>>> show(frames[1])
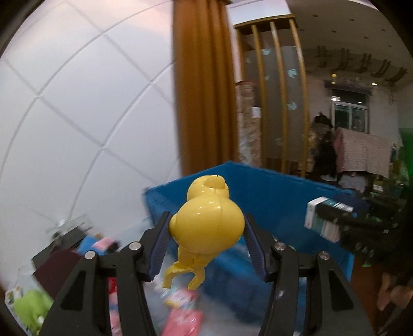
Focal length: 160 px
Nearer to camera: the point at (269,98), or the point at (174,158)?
the point at (174,158)
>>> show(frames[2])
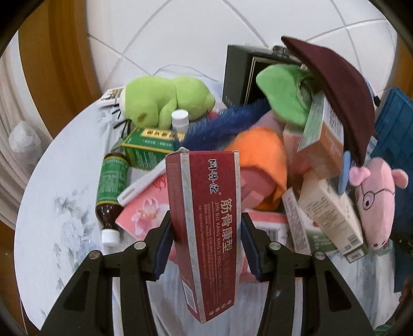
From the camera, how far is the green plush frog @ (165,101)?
28.1 centimetres
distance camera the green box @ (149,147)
23.7 centimetres
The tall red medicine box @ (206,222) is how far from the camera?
8.7 centimetres
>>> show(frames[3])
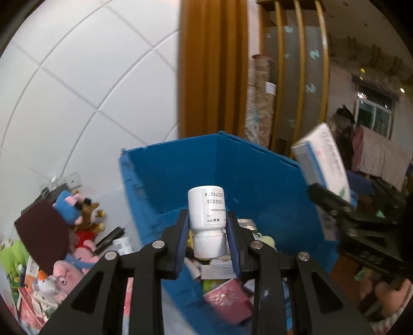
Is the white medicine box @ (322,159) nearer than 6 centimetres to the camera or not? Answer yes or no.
no
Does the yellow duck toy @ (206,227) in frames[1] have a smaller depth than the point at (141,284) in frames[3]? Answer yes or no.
no
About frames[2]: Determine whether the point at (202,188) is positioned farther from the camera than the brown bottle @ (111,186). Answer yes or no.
no
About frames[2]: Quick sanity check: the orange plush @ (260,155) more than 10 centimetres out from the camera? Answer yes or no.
yes
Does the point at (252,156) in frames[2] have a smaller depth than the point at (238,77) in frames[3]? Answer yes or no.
yes
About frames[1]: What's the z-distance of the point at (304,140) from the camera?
120.0 centimetres
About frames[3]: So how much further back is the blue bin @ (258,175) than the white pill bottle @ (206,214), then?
40.3 centimetres
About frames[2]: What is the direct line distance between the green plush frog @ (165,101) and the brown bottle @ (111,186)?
18.9 centimetres
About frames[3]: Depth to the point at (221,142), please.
63.8 centimetres
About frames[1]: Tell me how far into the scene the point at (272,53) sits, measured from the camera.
113.0 centimetres
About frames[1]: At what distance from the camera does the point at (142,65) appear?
63.6 centimetres
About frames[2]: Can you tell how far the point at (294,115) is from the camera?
17.6 centimetres
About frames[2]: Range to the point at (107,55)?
42.2 centimetres
